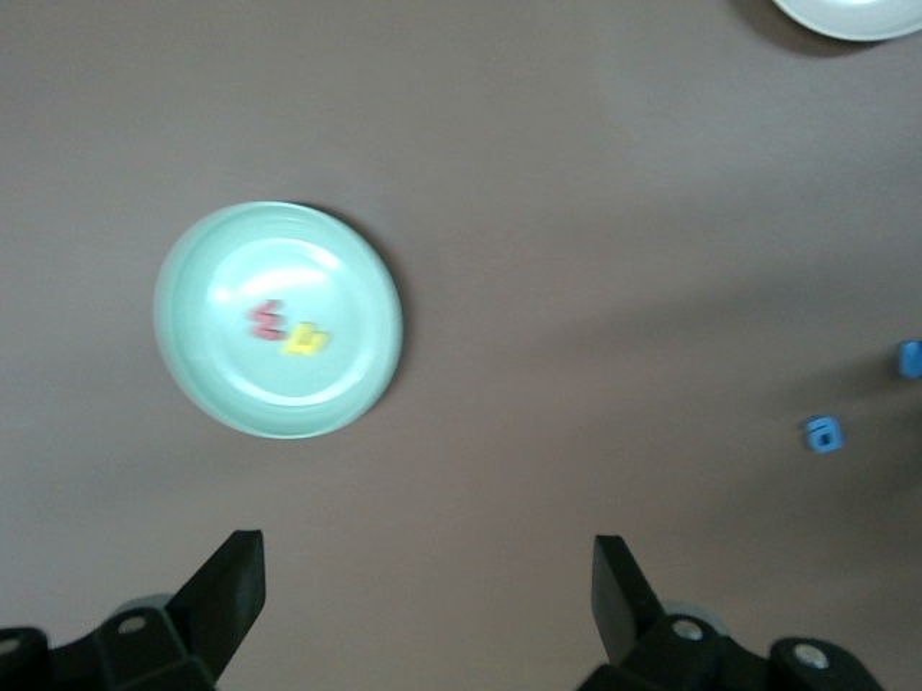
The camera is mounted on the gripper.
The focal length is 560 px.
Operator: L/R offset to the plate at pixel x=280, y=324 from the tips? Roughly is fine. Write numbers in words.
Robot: Left by fifteen centimetres.
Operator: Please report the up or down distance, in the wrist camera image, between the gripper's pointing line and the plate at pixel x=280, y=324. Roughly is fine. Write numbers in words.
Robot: Up by six centimetres.
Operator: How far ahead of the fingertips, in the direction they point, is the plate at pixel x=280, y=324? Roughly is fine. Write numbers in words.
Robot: Thirty-two centimetres.
